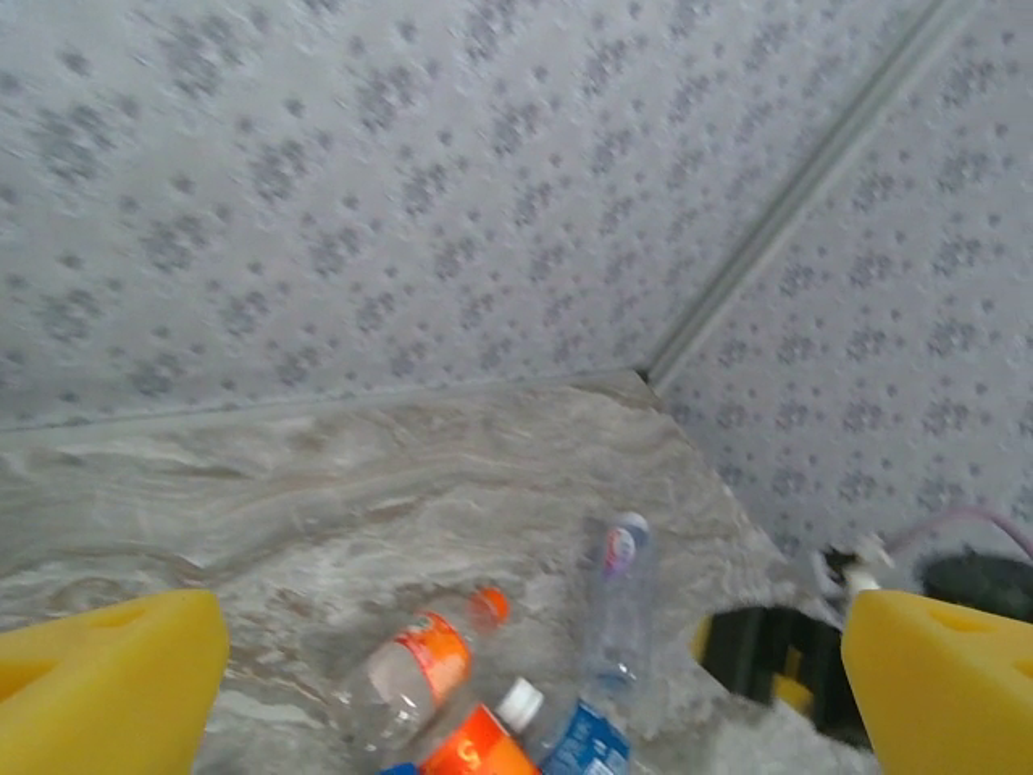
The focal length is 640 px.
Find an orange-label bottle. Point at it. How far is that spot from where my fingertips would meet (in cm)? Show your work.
Where the fingertips would meet: pixel (533, 626), depth ≈ 9.3 cm
Orange-label bottle: pixel (431, 638), depth ≈ 43.0 cm
Ahead = object depth - fingertip depth = 43.0 - 9.3 = 33.7 cm
Right of the fingertips ≈ -6.4 cm
Down from the fingertips ≈ 13.5 cm
Total distance = √(ahead² + right² + down²) = √(33.7² + (-6.4)² + 13.5²) = 36.9 cm
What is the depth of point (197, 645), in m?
0.087
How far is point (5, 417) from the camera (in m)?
0.461
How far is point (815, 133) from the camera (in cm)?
73.2
